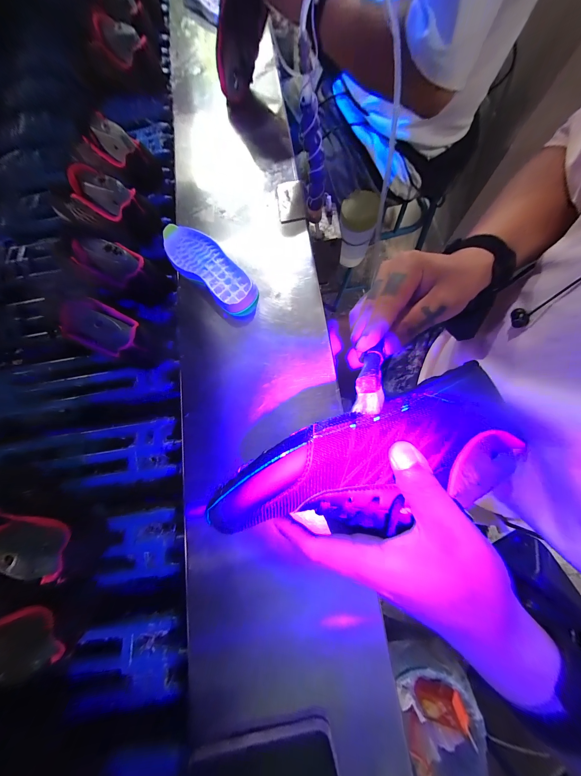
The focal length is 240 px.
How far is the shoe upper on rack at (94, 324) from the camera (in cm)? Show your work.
Edges: (61, 310), (134, 343)
Real size ≈ 12.1 cm
Size in pixels = √((134 - 61)² + (343 - 310)²) = 80 px
Distance from the camera = focal length × real size / size in pixels = 240 × 12.1 / 80 = 36.3 cm
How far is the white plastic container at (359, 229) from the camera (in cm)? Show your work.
Edges: (362, 190), (351, 268)
Real size ≈ 16.7 cm
Size in pixels = √((362 - 351)² + (268 - 190)²) = 79 px
Distance from the camera = focal length × real size / size in pixels = 240 × 16.7 / 79 = 50.7 cm
